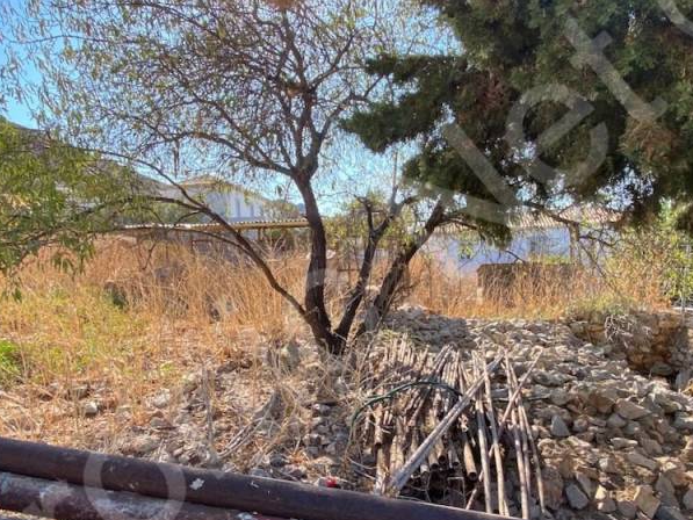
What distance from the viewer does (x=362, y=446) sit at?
3.17 meters

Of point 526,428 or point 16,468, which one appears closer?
point 16,468

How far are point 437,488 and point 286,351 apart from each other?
2131mm

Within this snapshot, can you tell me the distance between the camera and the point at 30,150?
11.0ft

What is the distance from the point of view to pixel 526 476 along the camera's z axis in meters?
2.70

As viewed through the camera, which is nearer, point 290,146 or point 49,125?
point 49,125

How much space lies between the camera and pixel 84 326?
470 centimetres

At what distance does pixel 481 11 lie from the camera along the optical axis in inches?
85.7

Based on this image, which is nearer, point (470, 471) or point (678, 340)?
point (470, 471)

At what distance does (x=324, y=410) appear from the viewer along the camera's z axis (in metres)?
3.61

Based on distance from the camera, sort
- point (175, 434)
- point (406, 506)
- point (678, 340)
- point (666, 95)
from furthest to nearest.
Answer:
point (678, 340)
point (175, 434)
point (666, 95)
point (406, 506)

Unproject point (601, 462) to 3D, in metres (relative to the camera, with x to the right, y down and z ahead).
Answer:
(1.42, 1.13, 2.98)

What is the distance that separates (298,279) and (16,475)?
4307 millimetres

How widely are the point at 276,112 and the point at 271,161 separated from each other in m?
0.37

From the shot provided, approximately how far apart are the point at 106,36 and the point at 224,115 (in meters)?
0.85

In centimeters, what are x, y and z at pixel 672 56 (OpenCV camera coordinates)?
(104, -64, 179)

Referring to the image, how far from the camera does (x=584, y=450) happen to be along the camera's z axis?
10.2 feet

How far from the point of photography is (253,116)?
4.02m

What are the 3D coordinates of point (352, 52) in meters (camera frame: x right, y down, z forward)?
(0.04, -1.43, 3.94)

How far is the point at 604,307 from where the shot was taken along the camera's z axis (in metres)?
6.73

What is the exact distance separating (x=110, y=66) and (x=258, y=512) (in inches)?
129

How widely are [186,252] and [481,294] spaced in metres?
3.86

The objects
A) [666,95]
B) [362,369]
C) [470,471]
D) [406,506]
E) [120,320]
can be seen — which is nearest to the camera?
[406,506]
